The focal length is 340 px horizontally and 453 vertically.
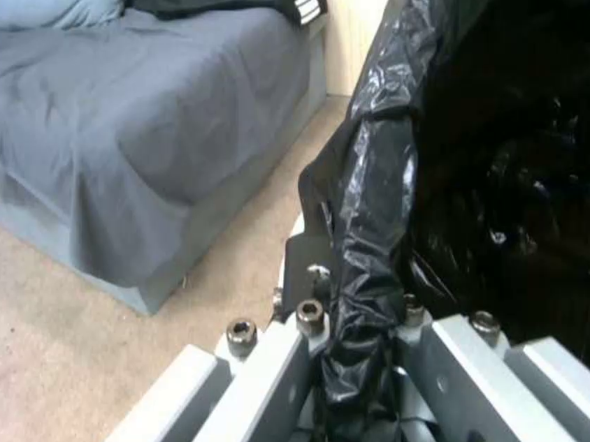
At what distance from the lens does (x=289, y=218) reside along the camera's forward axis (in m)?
0.763

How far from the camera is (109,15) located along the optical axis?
0.977 metres

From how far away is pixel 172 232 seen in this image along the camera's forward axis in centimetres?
53.6

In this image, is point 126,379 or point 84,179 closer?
point 84,179

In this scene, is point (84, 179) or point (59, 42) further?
point (59, 42)

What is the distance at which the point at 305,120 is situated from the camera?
3.272 feet

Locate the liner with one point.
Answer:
[377, 195]

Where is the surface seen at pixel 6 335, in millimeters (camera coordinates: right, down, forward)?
(-571, 170, 681)

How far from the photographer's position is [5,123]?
0.551 m

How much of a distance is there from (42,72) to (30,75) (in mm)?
23

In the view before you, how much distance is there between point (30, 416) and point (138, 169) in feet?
1.175

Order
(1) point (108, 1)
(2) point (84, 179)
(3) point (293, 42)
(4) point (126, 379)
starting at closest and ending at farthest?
(2) point (84, 179), (4) point (126, 379), (3) point (293, 42), (1) point (108, 1)

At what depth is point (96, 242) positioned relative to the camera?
493 millimetres

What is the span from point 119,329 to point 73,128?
293 mm

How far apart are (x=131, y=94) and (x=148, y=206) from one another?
0.141m

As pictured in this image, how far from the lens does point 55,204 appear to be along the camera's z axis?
0.502 metres

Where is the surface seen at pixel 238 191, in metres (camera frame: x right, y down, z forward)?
(-0.128, -0.050, 0.783)

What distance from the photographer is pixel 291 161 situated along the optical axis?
906mm
